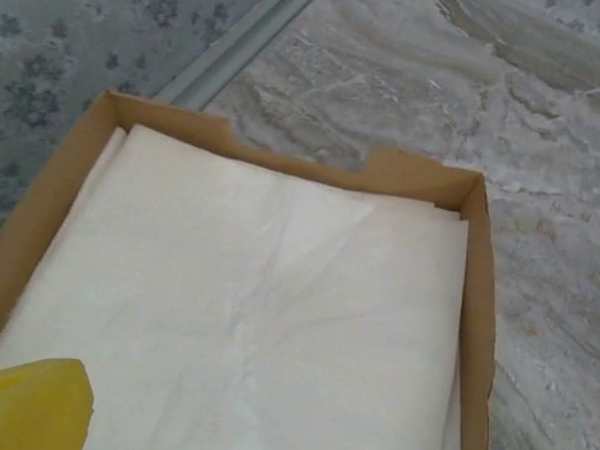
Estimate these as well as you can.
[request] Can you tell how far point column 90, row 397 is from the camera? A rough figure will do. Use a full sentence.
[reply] The distance from the camera to point column 90, row 397 is 0.10 meters.
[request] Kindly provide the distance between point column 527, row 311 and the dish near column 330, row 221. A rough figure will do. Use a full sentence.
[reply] I can't see the dish here.
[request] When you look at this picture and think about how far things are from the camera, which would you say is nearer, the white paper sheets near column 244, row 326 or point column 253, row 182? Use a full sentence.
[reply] In the comparison between the white paper sheets near column 244, row 326 and point column 253, row 182, the closer to the camera is the white paper sheets near column 244, row 326.
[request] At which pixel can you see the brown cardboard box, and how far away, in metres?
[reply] column 478, row 311, 0.25 meters
